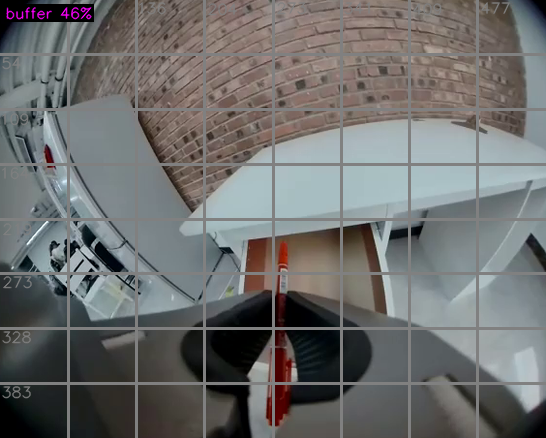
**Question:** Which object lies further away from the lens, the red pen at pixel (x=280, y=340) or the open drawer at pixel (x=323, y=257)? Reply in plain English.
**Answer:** I think the open drawer.

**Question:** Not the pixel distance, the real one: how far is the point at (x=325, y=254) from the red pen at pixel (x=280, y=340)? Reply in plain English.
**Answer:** That's roughly 29.1 cm.

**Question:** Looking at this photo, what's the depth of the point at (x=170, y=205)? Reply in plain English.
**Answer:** Close to 93.0 cm.

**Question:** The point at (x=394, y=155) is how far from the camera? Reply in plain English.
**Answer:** Roughly 22.7 cm from the viewpoint.

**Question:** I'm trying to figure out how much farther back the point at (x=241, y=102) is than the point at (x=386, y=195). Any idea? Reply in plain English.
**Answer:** The point at (x=241, y=102) is 45.3 cm farther back.

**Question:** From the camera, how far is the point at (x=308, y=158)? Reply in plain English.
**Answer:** Roughly 34.9 cm.

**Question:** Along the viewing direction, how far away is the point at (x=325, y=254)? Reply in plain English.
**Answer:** 35.7 cm.

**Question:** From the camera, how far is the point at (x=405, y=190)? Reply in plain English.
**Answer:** Around 14.8 cm.

